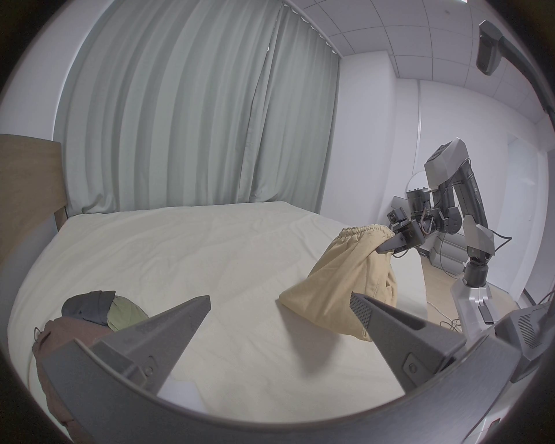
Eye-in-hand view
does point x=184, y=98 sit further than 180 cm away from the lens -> nope
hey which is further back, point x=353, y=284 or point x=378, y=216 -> point x=378, y=216
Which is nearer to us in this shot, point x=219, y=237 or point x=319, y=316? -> point x=319, y=316
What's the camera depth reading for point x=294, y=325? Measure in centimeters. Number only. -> 30.5
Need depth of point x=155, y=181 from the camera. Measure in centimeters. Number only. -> 84.1
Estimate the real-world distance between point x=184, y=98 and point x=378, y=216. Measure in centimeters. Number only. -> 284.6
